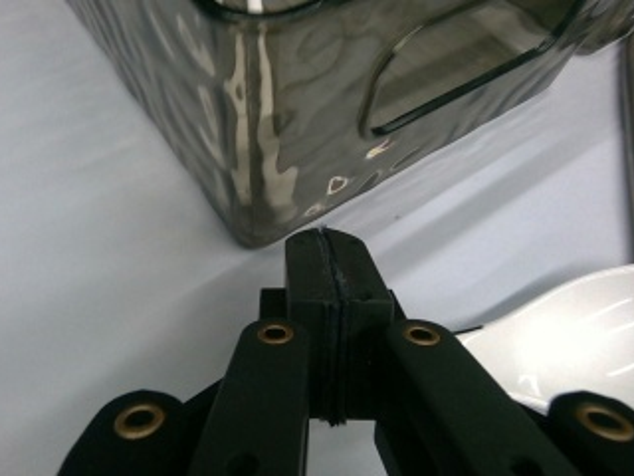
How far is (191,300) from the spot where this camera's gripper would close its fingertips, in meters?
0.04

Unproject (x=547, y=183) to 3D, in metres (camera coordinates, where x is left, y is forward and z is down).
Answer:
(-0.083, 0.162, -0.020)

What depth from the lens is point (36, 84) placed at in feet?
0.52

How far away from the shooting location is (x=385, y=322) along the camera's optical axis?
0.259ft

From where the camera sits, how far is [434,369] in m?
0.06

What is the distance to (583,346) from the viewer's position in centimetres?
11.2

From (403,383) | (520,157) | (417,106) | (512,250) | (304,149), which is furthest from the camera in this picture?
(520,157)

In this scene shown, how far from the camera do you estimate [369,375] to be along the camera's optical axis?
0.264ft

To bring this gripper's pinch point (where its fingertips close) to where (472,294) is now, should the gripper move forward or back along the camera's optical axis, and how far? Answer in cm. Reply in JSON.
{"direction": "forward", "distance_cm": 2.4}

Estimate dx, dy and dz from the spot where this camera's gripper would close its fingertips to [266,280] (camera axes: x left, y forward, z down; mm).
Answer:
(16, 18, 6)

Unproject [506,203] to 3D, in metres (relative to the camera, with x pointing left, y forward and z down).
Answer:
(-0.066, 0.156, -0.012)

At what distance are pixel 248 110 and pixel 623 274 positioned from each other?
0.11m

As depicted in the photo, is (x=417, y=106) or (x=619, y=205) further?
(x=619, y=205)

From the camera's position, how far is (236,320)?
0.12m

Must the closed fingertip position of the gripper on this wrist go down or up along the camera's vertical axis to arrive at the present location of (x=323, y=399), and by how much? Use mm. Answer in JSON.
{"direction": "down", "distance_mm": 23}

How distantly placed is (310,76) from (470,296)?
0.288 feet

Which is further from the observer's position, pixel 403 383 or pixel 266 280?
pixel 266 280

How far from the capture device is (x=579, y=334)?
4.65 inches

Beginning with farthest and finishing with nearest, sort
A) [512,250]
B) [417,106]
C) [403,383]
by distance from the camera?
[512,250] > [417,106] > [403,383]

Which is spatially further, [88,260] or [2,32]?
[2,32]

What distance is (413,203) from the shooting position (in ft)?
0.50

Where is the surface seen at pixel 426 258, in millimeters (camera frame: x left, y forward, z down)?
(-35, 142, 7)

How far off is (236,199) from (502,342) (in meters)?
0.08

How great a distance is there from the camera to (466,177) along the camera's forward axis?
16.0cm

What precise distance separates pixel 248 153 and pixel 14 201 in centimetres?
9.2

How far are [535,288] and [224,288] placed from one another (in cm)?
9.8

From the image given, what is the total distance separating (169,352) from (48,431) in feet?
0.12
